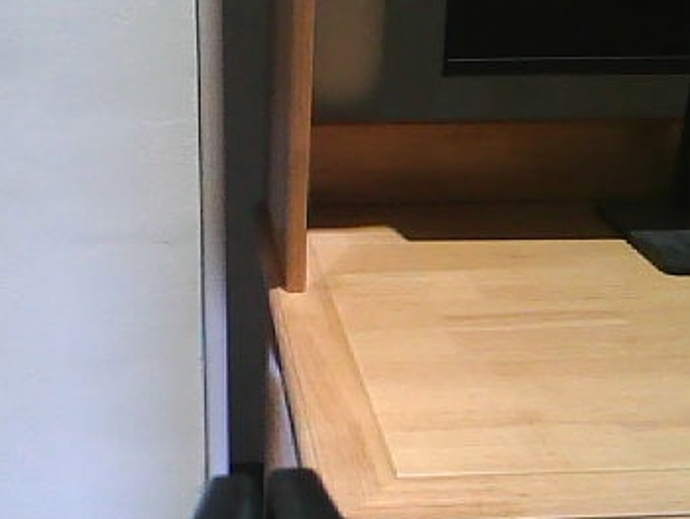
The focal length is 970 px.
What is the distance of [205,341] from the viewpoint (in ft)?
2.525

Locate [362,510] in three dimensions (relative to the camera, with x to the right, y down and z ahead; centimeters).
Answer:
(0.9, 12.8, 49.6)

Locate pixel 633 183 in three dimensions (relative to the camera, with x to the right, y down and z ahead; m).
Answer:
(0.286, -0.075, 1.011)

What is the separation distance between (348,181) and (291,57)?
11.00 inches

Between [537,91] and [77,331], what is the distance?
55.5 centimetres

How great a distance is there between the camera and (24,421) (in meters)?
0.770

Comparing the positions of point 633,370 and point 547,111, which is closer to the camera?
point 633,370

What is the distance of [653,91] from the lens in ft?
3.456

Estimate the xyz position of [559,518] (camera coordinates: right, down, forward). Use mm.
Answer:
(108, 131, 502)

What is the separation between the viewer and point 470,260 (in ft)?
2.764

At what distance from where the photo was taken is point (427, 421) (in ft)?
1.912

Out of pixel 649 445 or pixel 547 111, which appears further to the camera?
pixel 547 111

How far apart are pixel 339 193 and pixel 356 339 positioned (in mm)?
305

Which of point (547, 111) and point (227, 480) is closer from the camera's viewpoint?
point (227, 480)

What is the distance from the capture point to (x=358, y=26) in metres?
1.002

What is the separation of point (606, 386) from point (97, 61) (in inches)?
15.94

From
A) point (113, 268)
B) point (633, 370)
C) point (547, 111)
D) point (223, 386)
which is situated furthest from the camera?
point (547, 111)

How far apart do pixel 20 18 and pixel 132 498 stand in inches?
15.78

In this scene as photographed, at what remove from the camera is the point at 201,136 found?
2.323ft

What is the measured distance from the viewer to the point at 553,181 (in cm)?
99.9

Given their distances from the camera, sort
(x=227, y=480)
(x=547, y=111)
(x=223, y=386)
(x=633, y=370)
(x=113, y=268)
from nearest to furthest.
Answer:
(x=227, y=480)
(x=633, y=370)
(x=113, y=268)
(x=223, y=386)
(x=547, y=111)

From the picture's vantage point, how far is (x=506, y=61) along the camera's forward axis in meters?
0.830

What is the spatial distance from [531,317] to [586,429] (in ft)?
0.519
